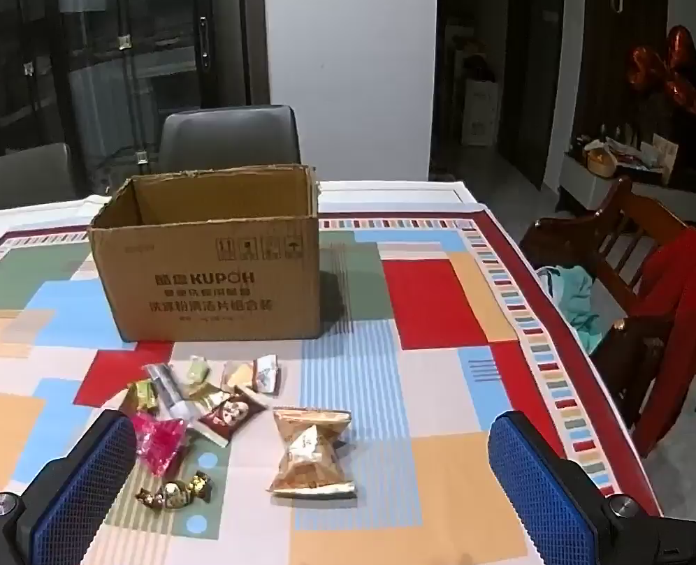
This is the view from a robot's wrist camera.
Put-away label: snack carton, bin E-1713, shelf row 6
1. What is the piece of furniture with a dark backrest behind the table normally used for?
It is a chair, normally used for sitting on.
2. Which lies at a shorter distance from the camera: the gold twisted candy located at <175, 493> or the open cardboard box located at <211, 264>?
gold twisted candy
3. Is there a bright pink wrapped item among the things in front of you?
Yes, a bright pink wrapped item is lying on the table.
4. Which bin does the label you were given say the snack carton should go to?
Bin E-1713
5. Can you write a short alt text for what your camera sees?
A cardboard box and a scatter of small wrapped snacks sit on a colourful patchwork-patterned tablecloth.
